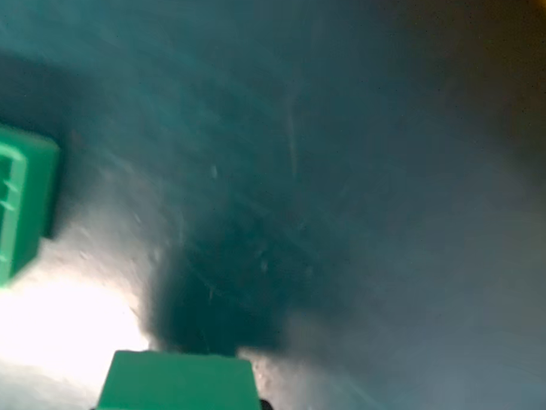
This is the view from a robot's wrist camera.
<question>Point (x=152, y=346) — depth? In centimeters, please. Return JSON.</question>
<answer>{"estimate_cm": 11.3}</answer>
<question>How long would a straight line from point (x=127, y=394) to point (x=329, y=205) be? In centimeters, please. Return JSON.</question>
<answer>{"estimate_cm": 6.6}</answer>
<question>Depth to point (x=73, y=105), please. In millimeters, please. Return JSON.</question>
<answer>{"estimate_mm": 96}</answer>
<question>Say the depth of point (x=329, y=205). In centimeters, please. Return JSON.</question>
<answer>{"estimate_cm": 11.1}</answer>
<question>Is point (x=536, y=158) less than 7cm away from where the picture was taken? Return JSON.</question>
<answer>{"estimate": false}</answer>
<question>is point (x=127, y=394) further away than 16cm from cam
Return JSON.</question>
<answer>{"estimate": false}</answer>
